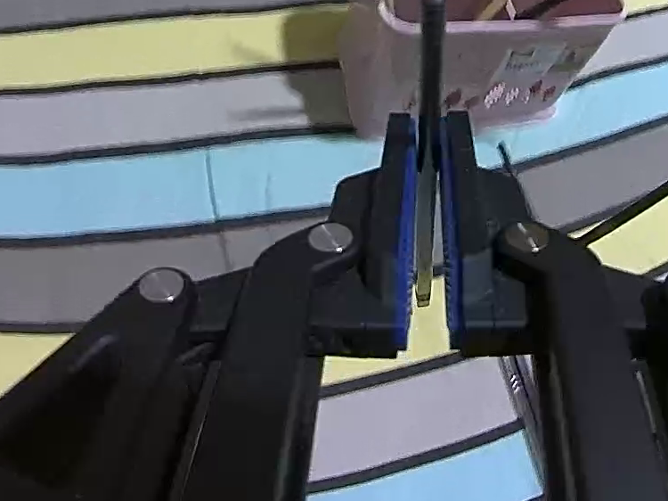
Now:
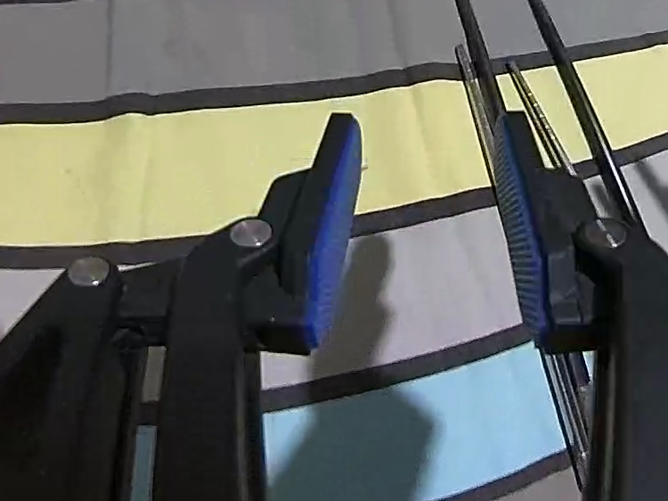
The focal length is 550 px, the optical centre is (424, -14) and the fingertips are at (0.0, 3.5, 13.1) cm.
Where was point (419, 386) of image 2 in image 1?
[442, 466]
